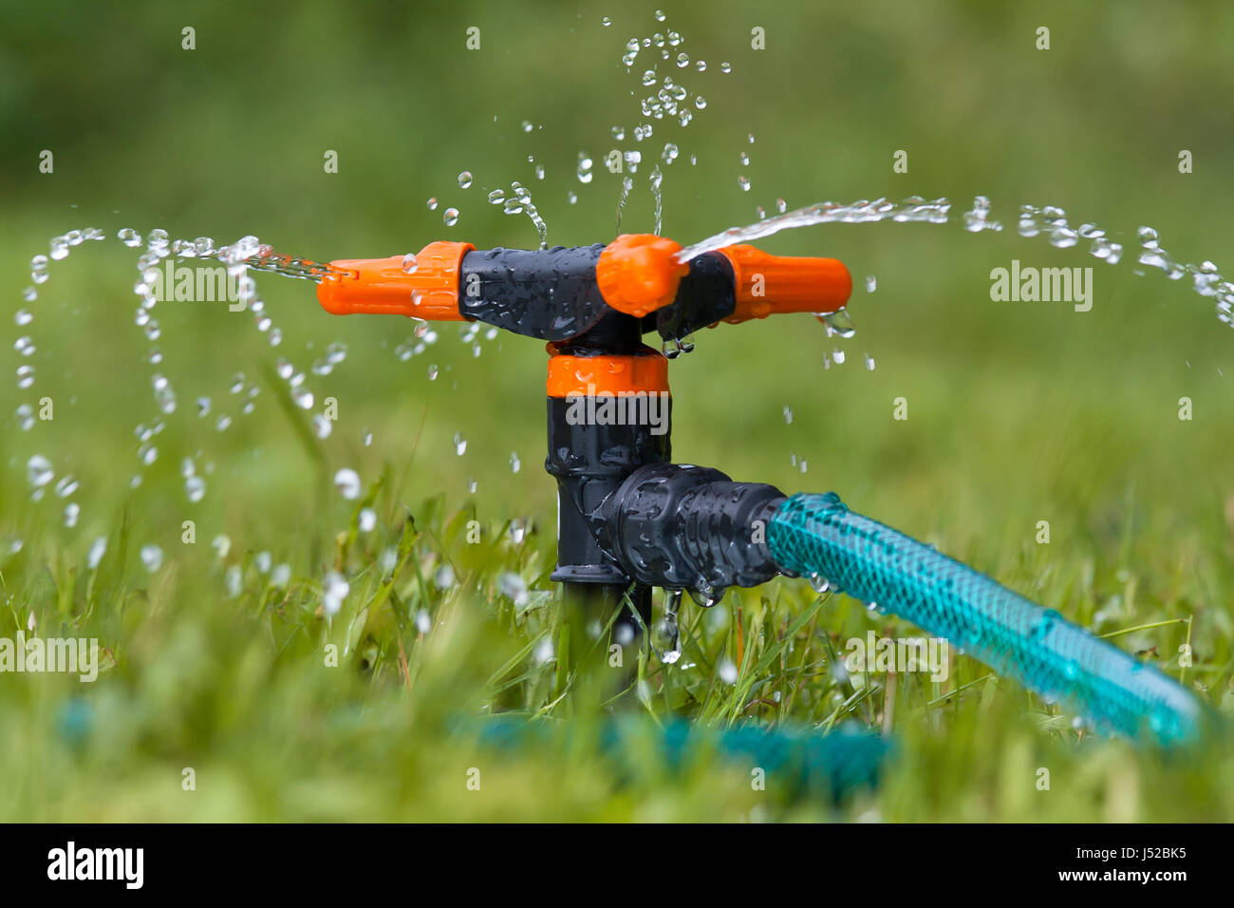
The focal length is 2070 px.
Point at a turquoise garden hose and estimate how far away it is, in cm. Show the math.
Pixel: (982, 619)
Opposite edges: (775, 512), (1201, 730)
Size in pixels = √((1201 - 775)² + (730 - 512)²) = 479 px
Real size ≈ 10.5 cm
Depth = focal length · real size / size in pixels = 2070 · 10.5 / 479 = 45.4 cm
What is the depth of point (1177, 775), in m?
0.421
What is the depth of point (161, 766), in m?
0.435
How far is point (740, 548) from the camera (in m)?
0.495
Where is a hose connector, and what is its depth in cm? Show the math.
Pixel: (691, 530)
Opposite edges: (603, 516), (765, 540)
Size in pixels = √((765 - 603)² + (540 - 516)²) = 164 px
Real size ≈ 4.0 cm
Depth = focal length · real size / size in pixels = 2070 · 4.0 / 164 = 50.5 cm
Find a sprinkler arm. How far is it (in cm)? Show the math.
Pixel: (588, 286)
Opposite edges: (317, 290), (850, 286)
Size in pixels = √((850 - 317)² + (290 - 286)²) = 533 px
Real size ≈ 13.7 cm
Depth = focal length · real size / size in pixels = 2070 · 13.7 / 533 = 53.2 cm
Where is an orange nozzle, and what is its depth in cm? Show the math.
Pixel: (399, 284)
Opposite edges: (317, 293), (458, 277)
Size in pixels = √((458 - 317)² + (293 - 277)²) = 142 px
Real size ≈ 3.7 cm
Depth = focal length · real size / size in pixels = 2070 · 3.7 / 142 = 53.9 cm
